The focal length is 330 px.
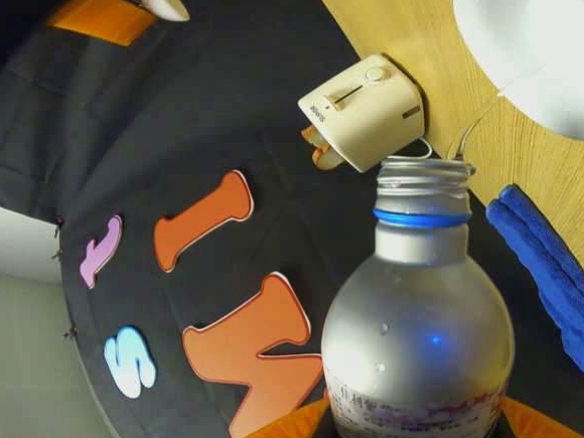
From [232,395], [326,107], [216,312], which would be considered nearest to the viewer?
[326,107]

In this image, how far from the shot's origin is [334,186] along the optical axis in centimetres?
64.9

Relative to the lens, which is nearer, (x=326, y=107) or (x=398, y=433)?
(x=398, y=433)

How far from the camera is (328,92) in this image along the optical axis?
43.1 cm

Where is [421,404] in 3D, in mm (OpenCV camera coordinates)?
(28, 51, 61)

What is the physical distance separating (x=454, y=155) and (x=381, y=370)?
1.573 feet

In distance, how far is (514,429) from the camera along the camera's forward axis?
6.5cm

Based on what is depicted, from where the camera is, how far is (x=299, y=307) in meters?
0.556

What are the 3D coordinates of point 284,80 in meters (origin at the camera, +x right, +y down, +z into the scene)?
(-0.044, -0.356, 0.682)

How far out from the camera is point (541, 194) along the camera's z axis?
0.249 m

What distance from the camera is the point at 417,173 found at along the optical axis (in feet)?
0.243

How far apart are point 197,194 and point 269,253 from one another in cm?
24.2

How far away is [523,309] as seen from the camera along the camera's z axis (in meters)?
0.374

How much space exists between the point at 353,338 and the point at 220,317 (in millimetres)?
624

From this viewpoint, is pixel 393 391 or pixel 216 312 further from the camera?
pixel 216 312

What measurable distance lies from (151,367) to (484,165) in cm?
85.9

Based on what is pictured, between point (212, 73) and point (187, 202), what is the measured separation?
364 millimetres

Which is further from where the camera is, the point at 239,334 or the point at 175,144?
the point at 175,144

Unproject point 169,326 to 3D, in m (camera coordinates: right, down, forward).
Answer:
(-0.325, 0.275, 0.728)

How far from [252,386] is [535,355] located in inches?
19.61

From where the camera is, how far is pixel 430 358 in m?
0.063

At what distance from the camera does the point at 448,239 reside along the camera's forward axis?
7.3 cm

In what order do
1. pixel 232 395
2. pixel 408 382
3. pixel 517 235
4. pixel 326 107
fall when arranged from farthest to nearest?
pixel 232 395 → pixel 326 107 → pixel 517 235 → pixel 408 382
